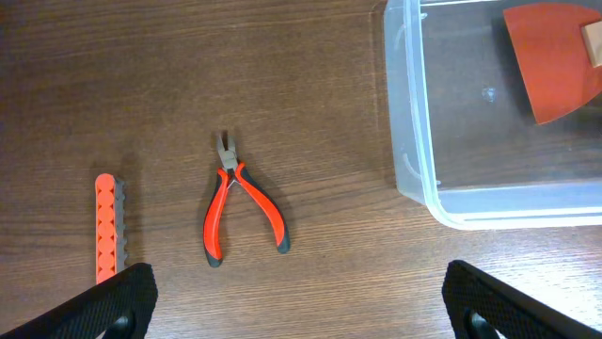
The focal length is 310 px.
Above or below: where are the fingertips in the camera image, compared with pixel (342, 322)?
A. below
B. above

B. above

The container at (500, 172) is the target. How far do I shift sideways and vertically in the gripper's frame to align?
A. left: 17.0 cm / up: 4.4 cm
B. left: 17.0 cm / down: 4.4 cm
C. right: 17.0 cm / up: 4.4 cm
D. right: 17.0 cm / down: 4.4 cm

D. right: 17.0 cm / down: 4.4 cm

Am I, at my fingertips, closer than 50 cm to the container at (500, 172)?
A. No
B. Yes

B. Yes

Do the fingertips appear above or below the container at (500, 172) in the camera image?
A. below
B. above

A. below

